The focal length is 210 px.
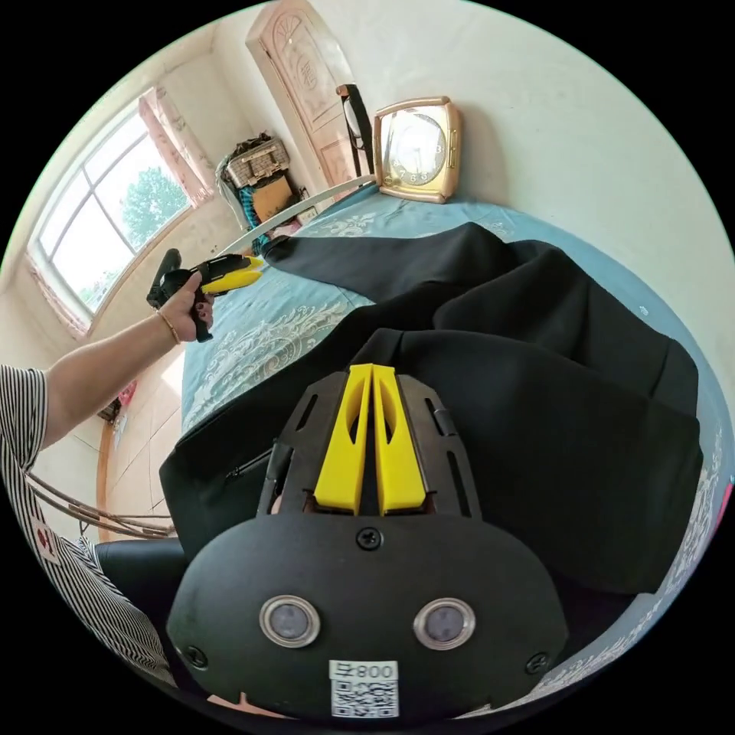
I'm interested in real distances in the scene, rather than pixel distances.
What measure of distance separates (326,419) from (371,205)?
0.788 metres

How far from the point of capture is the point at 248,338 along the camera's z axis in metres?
0.382

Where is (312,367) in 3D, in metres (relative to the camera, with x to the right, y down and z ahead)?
(-0.072, -0.006, 0.263)

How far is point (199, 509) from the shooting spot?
191mm

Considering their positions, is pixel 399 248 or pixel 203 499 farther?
pixel 399 248

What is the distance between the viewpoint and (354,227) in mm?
536

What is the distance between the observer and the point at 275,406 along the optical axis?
244mm

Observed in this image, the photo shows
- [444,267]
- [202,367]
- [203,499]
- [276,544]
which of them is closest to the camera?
[276,544]

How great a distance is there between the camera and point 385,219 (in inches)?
20.17

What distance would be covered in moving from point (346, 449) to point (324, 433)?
0.037 feet

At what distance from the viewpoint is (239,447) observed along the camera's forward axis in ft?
0.751

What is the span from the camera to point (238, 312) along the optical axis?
1.475 feet

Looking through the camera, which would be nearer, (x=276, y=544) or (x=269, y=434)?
(x=276, y=544)

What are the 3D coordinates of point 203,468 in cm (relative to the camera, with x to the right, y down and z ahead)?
(-22.2, 12.8, 21.5)

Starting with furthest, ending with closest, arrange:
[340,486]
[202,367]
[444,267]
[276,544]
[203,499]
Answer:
[202,367] > [444,267] > [203,499] > [340,486] > [276,544]

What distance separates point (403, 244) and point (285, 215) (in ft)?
1.678

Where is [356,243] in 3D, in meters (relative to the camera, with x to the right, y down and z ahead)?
(-0.033, -0.310, 0.462)

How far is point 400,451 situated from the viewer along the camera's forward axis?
7.2cm

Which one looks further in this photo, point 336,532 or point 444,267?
point 444,267

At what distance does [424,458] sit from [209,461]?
28.8cm

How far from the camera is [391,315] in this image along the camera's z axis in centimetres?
25.9

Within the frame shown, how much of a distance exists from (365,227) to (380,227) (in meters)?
0.047

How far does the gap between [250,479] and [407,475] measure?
0.748 ft
